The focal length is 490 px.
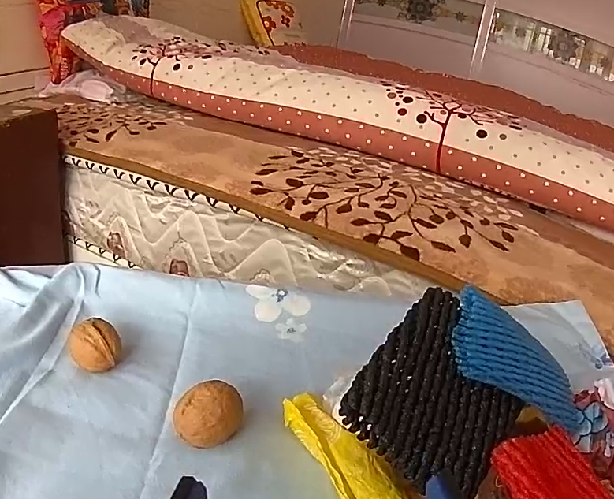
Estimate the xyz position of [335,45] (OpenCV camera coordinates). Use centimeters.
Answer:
(16.5, -127.9, 282.5)

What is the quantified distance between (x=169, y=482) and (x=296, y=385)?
0.108m

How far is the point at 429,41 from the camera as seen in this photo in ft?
8.448

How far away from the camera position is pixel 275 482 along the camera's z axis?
0.740ft

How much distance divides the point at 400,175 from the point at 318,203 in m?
0.182

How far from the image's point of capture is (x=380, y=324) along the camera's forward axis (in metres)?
0.360

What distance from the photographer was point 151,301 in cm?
34.0

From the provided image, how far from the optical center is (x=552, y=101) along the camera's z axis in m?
2.314

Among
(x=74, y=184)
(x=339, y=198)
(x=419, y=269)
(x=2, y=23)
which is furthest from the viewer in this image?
(x=2, y=23)

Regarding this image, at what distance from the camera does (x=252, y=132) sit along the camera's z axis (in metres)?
0.845

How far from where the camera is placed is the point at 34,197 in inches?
28.93

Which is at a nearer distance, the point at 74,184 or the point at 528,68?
the point at 74,184

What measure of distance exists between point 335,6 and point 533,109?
5.448ft

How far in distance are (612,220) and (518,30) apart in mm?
2161

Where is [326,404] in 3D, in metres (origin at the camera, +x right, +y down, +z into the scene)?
(0.011, 0.084, 0.253)

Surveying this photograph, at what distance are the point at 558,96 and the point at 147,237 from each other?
2361mm

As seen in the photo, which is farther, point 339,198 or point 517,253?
point 339,198

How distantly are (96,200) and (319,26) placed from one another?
86.14 inches

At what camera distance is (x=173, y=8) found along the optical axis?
4.925ft

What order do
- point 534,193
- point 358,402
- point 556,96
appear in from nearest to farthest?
1. point 358,402
2. point 534,193
3. point 556,96

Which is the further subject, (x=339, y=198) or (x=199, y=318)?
(x=339, y=198)

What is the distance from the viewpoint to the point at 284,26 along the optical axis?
6.300ft

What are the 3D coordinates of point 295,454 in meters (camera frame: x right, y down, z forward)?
(-0.006, 0.110, 0.245)
